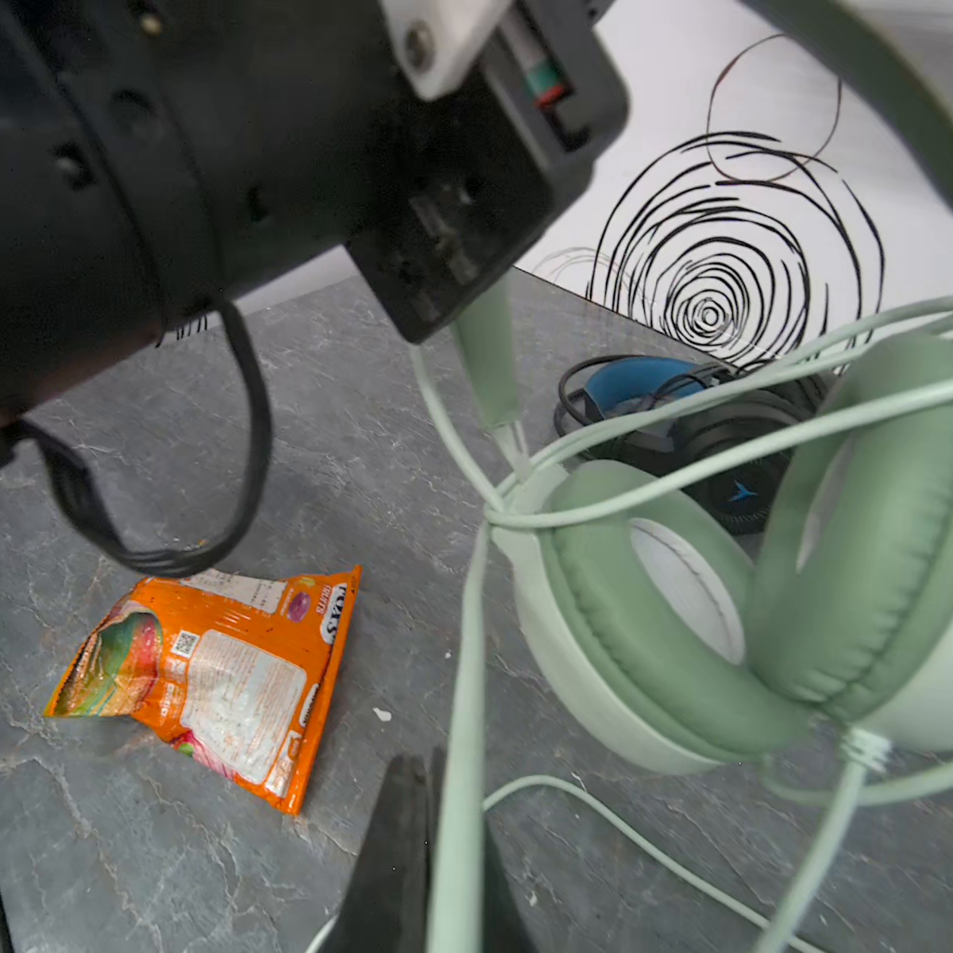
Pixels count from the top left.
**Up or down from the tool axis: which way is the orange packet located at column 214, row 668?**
down

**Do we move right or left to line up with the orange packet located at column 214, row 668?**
left

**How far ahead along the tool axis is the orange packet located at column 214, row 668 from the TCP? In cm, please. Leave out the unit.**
15.1

